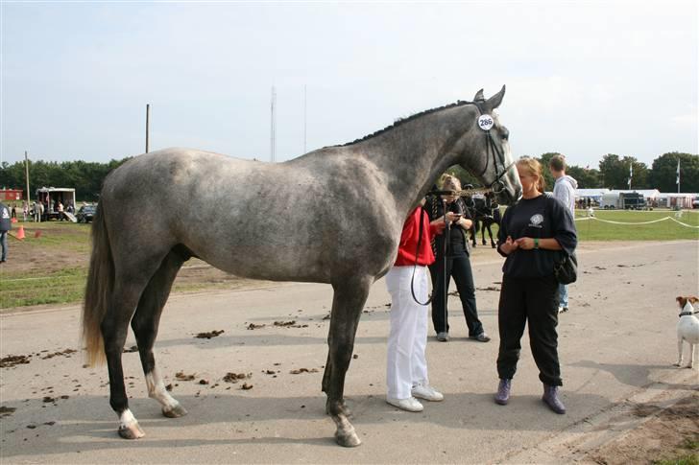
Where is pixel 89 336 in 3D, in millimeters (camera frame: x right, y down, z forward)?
(-2142, 855, 4094)

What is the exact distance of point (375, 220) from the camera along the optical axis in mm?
3752

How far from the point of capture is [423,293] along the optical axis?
179 inches

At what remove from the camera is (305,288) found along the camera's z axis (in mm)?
10562

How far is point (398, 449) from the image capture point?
3600mm

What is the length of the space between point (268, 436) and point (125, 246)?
1.81 m

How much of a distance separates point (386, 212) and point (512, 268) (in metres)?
1.39

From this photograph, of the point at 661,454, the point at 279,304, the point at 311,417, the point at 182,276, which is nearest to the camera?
the point at 661,454

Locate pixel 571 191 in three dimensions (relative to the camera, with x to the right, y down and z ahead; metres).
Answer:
(3.36, -0.62, 7.50)

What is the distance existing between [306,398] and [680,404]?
131 inches

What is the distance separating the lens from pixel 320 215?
3.68 metres

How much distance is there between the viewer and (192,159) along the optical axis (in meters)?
3.90

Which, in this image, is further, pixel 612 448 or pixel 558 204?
pixel 558 204

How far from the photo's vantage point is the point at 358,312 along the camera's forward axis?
12.4 ft

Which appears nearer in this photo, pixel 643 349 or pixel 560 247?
pixel 560 247

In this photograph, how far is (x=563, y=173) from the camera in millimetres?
7566

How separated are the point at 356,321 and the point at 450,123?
1793mm

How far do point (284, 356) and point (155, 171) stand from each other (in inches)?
112

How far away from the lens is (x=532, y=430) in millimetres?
3898

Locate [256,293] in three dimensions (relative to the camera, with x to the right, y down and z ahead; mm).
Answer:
(-1835, 1217, 9828)

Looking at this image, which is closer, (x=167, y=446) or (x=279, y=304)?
(x=167, y=446)

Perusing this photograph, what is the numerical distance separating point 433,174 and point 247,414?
8.38 ft

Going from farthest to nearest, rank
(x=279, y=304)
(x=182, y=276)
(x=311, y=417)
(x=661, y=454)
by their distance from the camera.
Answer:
(x=182, y=276), (x=279, y=304), (x=311, y=417), (x=661, y=454)
